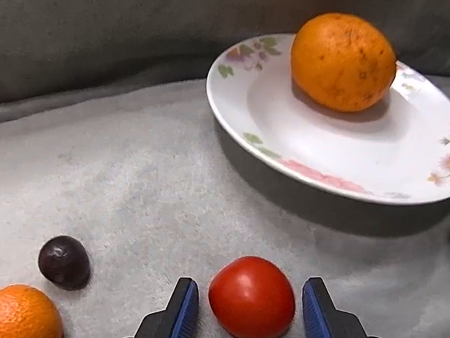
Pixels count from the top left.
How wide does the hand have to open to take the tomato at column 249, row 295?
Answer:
2.9 cm.
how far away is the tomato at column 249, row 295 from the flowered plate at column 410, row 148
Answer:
15.6 cm.
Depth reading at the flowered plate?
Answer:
19.4 cm.
